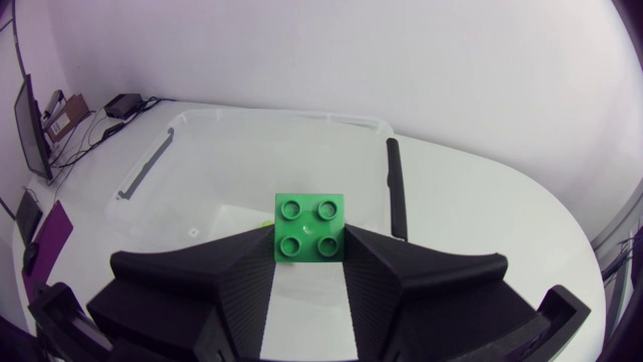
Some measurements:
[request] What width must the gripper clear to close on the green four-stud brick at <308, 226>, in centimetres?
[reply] 3.0 cm.
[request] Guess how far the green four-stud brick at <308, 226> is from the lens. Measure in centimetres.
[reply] 9.7 cm.
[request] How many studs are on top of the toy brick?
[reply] There are four studs on top of the brick.
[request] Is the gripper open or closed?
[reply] Closed on an object.
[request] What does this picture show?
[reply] A black gripper holds a green toy brick over a clear plastic bin on a white table, with a monitor and some cables off to the left.
